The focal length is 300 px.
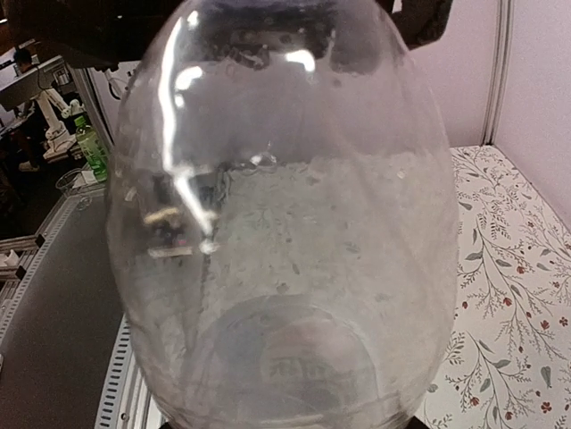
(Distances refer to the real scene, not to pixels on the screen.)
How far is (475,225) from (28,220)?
123.84 inches

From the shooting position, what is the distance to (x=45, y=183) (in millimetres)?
2597

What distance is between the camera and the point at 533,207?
19.19 inches

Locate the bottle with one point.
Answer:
(285, 224)

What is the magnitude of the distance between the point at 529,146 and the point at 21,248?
133.6 cm

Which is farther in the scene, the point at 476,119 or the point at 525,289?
the point at 476,119

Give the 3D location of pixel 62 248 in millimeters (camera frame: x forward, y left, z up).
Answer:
(599, 544, -84)

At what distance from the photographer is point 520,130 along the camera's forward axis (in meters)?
0.572

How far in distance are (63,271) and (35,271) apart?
11.6 centimetres

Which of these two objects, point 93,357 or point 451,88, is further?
point 451,88

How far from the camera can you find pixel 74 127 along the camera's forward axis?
3.429ft

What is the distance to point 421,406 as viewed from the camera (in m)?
0.289

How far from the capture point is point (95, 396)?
1.095ft

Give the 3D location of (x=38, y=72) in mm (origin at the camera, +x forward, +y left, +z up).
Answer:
(635, 744, 420)

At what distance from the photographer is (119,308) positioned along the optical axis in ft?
1.483

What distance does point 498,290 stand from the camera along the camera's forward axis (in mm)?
380

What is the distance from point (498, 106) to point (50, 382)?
1141 mm

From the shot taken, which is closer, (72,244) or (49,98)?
(72,244)
